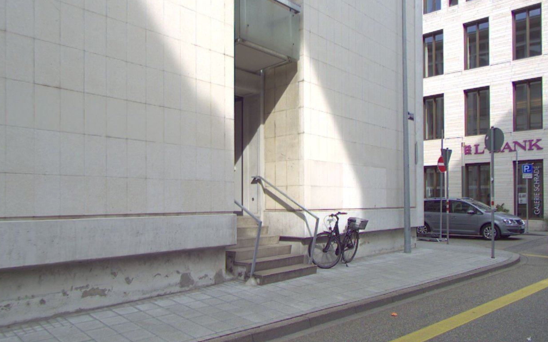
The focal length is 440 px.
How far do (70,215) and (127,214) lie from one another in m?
0.79

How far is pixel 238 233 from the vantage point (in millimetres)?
8437

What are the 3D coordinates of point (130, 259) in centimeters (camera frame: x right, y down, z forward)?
(-196, 117, 587)

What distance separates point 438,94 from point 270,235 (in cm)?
2202

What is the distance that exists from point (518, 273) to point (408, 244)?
2.90 metres

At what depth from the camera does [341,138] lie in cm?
996

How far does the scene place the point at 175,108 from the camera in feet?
21.2

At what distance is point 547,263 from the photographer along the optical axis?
35.6 feet

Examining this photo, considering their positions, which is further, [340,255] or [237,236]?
[340,255]

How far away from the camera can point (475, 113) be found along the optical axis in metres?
31.2

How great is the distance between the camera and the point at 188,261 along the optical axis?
21.9 ft

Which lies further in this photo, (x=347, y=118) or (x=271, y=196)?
(x=347, y=118)

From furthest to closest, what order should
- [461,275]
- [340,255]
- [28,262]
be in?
1. [340,255]
2. [461,275]
3. [28,262]

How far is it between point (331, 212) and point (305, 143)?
1595 mm

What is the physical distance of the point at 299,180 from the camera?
354 inches

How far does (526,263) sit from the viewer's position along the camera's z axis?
36.0 ft

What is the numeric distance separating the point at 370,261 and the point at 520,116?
1913 cm

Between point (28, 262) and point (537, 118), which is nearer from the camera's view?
point (28, 262)

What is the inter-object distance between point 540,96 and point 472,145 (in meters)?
6.32

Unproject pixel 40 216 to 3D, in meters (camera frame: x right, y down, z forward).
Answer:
(-2.72, 0.51, 4.90)

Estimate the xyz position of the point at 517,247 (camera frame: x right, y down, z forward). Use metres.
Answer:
(7.54, 2.31, 14.42)

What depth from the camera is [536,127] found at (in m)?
24.1

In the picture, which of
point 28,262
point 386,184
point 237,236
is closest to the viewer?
point 28,262
